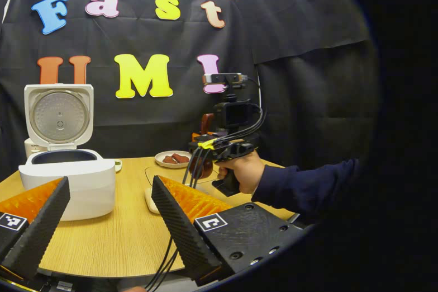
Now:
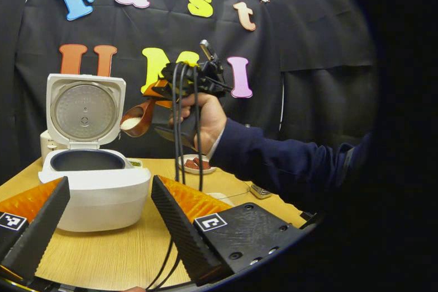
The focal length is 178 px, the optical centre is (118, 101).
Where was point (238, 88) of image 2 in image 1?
[210, 84]
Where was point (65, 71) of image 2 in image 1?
[43, 82]
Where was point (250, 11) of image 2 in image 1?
[218, 9]
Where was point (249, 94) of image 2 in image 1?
[222, 88]
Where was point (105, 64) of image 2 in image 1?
[80, 73]
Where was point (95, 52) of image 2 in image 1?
[71, 63]
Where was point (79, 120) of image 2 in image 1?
[55, 124]
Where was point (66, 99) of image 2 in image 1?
[42, 106]
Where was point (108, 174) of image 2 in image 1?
[76, 165]
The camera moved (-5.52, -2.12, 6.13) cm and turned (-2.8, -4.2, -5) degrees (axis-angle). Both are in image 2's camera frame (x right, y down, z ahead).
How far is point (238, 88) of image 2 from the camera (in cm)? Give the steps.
Match in image 1: (210, 84)
Lens distortion: too large to triangulate
Depth ~ 85.7 cm
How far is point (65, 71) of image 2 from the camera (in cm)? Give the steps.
Match in image 1: (43, 82)
Lens distortion: too large to triangulate
Depth ~ 91.9 cm
